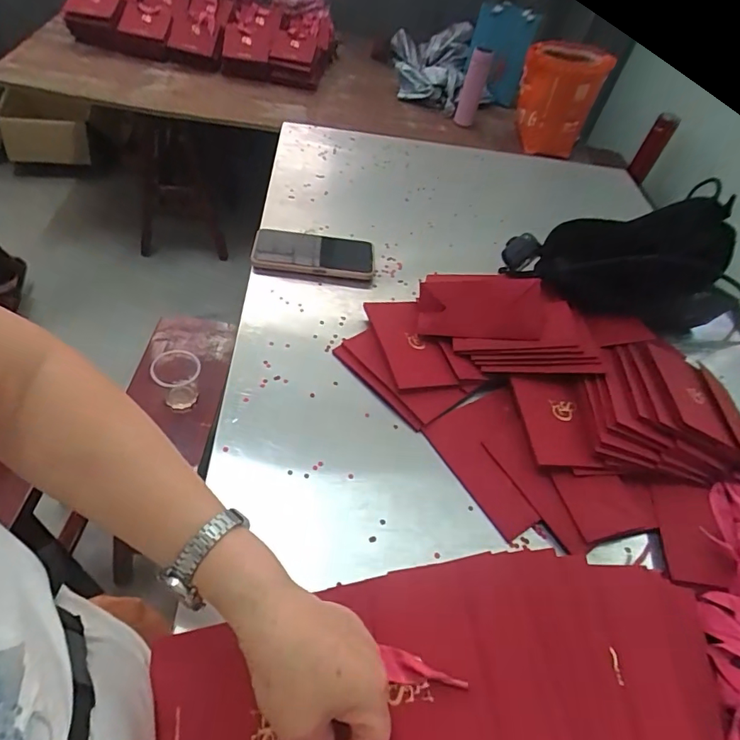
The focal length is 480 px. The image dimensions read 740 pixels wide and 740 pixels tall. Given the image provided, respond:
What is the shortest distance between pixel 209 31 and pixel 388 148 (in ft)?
3.14

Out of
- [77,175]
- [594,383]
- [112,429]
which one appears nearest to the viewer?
[112,429]

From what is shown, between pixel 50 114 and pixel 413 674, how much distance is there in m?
2.34

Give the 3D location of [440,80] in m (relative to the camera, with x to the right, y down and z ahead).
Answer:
(0.261, -1.066, 1.775)

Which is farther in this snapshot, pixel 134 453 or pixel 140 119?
pixel 140 119

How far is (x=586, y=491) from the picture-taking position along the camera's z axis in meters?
0.48

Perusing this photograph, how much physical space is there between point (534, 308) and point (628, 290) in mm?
142

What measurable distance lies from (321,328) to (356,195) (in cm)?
35.4

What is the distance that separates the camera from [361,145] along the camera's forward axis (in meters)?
0.91

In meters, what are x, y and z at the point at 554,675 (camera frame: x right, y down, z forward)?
(0.131, 0.217, 0.342)

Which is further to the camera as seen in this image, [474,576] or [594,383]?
[594,383]

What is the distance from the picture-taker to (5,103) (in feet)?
6.22

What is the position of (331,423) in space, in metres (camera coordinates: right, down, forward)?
(-0.040, 0.057, 0.509)

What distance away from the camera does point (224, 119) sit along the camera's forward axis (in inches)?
54.90

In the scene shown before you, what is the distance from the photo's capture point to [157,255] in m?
2.06

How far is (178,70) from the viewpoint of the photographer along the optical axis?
4.816 ft

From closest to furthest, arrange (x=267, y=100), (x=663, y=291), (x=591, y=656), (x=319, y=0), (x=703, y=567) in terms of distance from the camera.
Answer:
(x=591, y=656) → (x=703, y=567) → (x=663, y=291) → (x=267, y=100) → (x=319, y=0)

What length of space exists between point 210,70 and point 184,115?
0.596ft

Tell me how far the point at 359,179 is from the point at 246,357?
18.11 inches

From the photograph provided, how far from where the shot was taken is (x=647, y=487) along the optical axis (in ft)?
1.62

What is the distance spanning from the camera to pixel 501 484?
489 mm

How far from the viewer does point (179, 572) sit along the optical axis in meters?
0.27

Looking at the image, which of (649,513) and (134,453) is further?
(649,513)
